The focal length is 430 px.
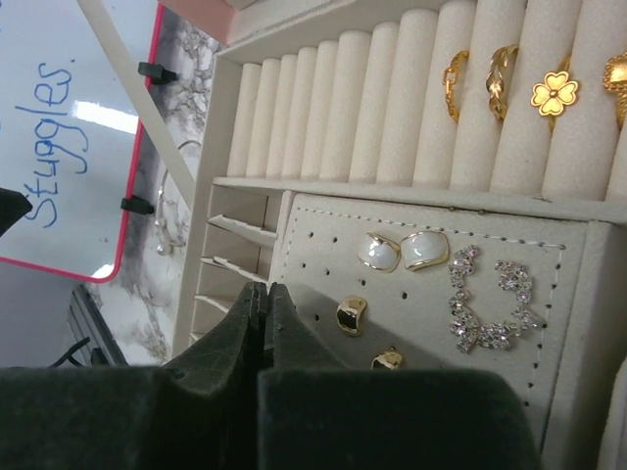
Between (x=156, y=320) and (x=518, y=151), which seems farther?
(x=156, y=320)

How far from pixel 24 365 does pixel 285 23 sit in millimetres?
796

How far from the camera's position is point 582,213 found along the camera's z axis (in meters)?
0.093

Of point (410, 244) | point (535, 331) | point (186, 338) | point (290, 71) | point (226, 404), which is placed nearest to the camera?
point (226, 404)

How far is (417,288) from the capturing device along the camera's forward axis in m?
0.123

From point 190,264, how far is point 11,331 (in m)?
0.674

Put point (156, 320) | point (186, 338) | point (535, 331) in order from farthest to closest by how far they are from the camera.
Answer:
1. point (156, 320)
2. point (186, 338)
3. point (535, 331)

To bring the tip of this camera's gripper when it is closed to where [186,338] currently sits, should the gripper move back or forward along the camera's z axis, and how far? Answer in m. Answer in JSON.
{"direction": "forward", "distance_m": 0.071}

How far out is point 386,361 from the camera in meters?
0.124

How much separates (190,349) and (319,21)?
13.2 centimetres

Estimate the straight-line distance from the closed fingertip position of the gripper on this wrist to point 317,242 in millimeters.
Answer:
25

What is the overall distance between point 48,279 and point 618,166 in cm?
80.7

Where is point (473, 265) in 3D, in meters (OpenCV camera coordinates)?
(0.041, 0.008, 0.111)

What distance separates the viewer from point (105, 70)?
17.95 inches

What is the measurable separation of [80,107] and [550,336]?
508mm

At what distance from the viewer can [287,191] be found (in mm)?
170

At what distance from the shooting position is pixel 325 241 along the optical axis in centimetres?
15.3

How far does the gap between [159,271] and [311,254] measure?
34.1 cm

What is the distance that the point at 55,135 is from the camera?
462mm

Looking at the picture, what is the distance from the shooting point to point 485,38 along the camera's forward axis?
0.122m

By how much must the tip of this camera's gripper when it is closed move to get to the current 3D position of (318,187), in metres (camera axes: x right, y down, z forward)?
(0.017, -0.037, 0.009)

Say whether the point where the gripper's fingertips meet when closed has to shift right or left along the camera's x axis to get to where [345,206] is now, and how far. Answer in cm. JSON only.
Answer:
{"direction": "right", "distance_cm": 2.6}

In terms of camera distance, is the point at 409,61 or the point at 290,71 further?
the point at 290,71

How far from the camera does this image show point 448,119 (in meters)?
0.131

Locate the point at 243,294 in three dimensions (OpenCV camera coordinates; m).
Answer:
(-0.021, 0.018, 0.128)

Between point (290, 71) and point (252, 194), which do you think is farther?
point (252, 194)

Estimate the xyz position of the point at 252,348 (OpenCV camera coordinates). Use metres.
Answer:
(-0.013, 0.024, 0.088)
